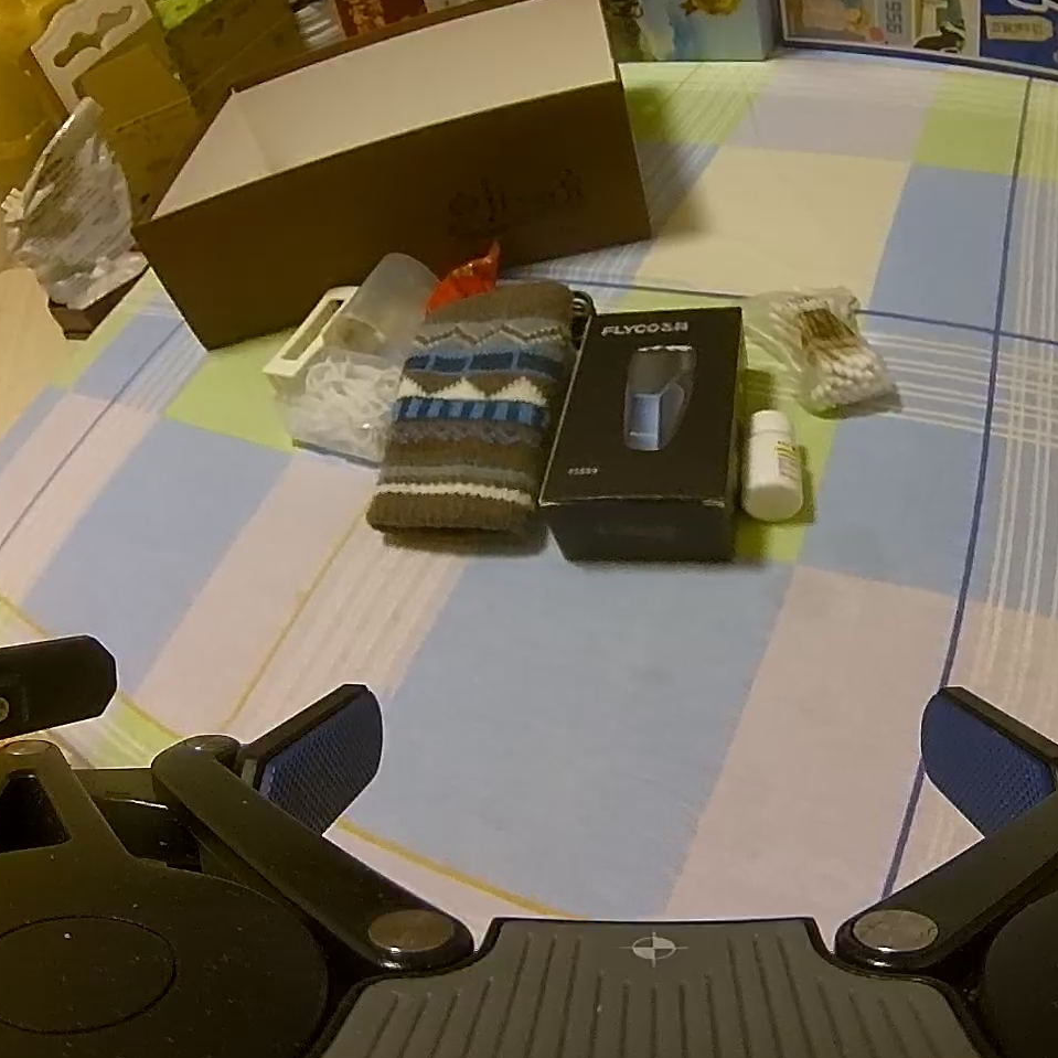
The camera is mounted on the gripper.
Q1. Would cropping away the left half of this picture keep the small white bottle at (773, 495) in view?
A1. yes

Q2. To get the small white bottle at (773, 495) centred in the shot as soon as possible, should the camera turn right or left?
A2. right

